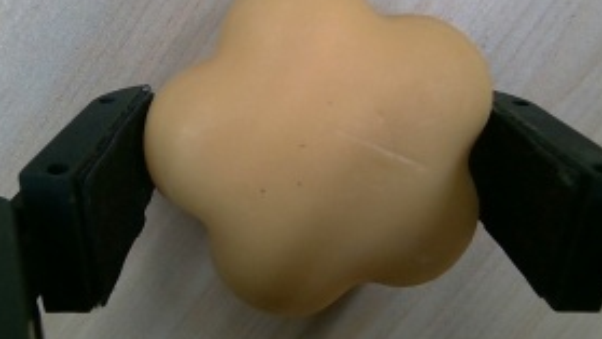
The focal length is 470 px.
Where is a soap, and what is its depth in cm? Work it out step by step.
Location: (311, 132)
Endpoints: (223, 277), (437, 20)
Span in pixels = √((437 − 223)² + (277 − 20)²) = 334 px
True span ≈ 5.9 cm
Depth = focal length × true span / span in pixels = 470 × 5.9 / 334 = 8.3 cm
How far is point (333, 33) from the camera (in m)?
0.077
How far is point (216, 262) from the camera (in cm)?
8.3
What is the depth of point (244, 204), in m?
0.078
